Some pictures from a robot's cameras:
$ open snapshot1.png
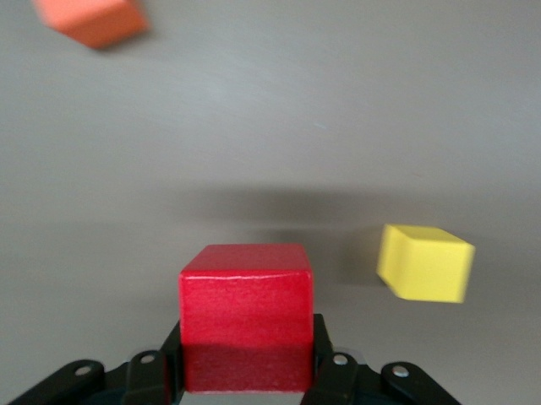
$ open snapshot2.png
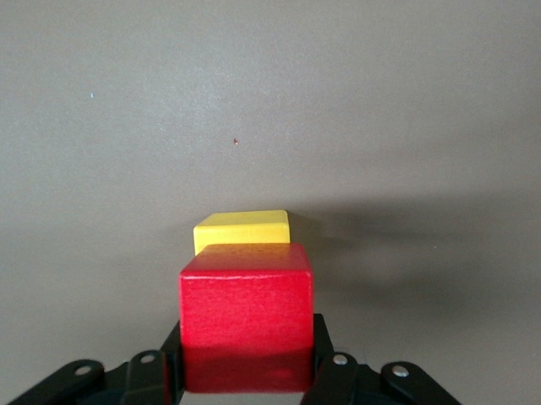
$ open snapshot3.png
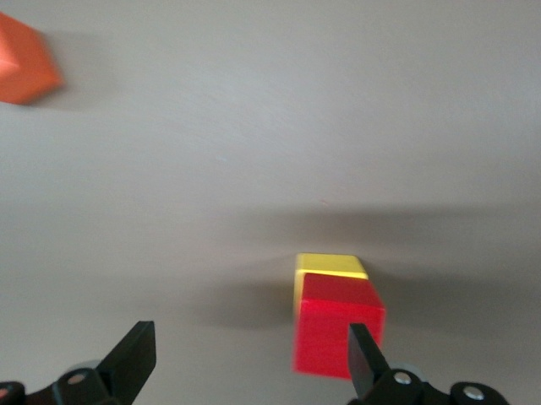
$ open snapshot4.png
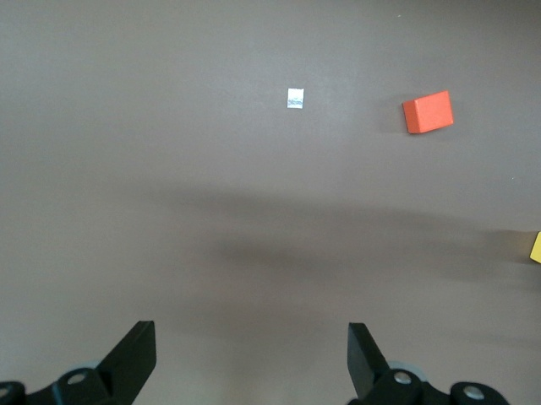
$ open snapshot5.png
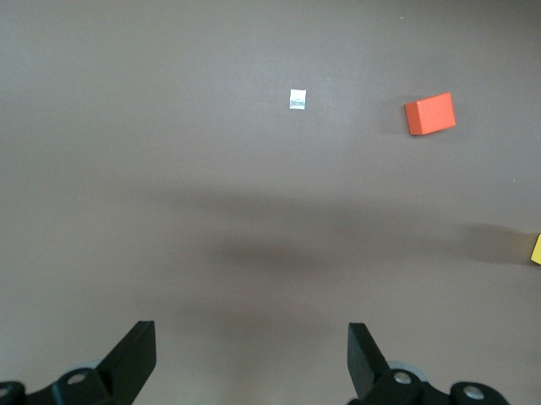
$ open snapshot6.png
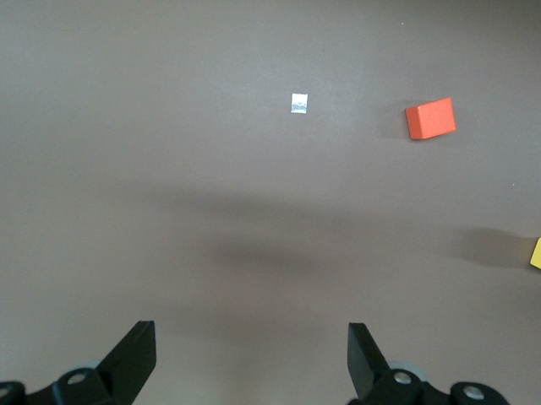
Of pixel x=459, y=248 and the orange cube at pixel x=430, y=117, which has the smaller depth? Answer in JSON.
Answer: {"answer": "orange cube at pixel x=430, y=117"}
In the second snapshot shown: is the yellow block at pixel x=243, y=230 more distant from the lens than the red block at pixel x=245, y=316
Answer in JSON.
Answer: {"answer": true}
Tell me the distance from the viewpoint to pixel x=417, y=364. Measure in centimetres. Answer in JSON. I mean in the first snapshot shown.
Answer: {"answer_cm": 32.0}
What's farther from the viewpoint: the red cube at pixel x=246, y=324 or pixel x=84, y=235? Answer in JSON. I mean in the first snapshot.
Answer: {"answer": "pixel x=84, y=235"}
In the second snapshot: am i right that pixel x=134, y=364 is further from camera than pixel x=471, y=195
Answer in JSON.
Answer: {"answer": false}
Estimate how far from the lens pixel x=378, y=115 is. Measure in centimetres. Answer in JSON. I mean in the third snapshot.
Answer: {"answer_cm": 26.3}
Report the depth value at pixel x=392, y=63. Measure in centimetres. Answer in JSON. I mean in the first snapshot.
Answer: {"answer_cm": 26.0}
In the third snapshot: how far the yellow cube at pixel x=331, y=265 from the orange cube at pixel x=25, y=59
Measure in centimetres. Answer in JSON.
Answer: {"answer_cm": 28.2}
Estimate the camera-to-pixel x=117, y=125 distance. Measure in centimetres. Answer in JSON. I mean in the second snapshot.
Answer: {"answer_cm": 20.6}
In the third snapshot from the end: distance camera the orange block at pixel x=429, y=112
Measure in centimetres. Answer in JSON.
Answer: {"answer_cm": 46.3}
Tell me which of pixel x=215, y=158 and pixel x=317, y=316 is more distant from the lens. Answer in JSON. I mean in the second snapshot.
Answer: {"answer": "pixel x=215, y=158"}
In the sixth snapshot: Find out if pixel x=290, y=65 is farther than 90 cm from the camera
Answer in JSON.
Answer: {"answer": false}
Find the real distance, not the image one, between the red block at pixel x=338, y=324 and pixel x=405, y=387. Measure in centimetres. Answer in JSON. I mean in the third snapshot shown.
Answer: {"answer_cm": 9.6}
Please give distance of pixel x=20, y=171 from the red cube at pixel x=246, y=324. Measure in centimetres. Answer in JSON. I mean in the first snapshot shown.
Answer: {"answer_cm": 25.6}
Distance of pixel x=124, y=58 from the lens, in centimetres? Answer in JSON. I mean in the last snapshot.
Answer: {"answer_cm": 50.6}
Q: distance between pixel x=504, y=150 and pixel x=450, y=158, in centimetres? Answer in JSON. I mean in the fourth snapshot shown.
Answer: {"answer_cm": 8.6}
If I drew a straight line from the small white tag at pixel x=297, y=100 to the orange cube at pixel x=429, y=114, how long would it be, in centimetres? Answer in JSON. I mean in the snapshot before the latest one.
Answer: {"answer_cm": 19.3}
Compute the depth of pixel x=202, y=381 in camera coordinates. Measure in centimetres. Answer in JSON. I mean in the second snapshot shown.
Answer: {"answer_cm": 12.6}
